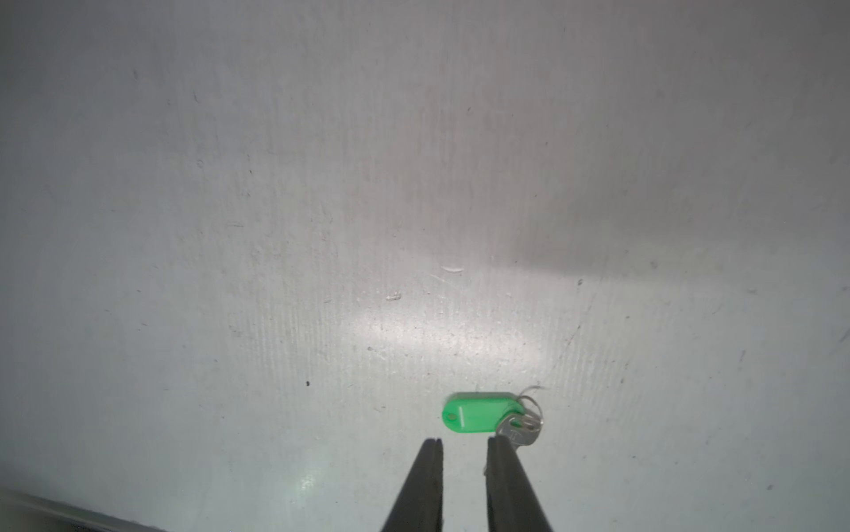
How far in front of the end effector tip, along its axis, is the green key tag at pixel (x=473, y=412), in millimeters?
The green key tag at pixel (x=473, y=412) is 56 mm ahead.
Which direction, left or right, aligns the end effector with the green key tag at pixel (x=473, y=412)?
Right for the green key tag at pixel (x=473, y=412).
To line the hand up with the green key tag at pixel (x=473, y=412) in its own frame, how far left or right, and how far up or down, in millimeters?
To line the gripper up with the green key tag at pixel (x=473, y=412) in its own frame, it should move 13 mm right and 50 mm down.
